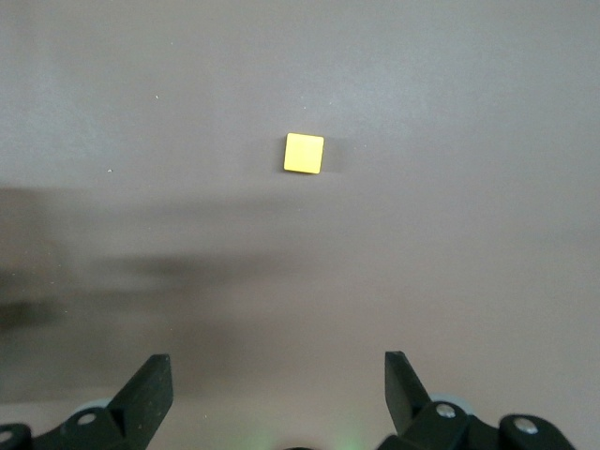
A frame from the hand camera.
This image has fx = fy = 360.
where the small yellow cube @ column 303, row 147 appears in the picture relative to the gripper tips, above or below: above
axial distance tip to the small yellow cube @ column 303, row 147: 364 millimeters
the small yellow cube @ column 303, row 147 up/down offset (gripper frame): up 129 millimeters
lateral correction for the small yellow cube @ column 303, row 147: right
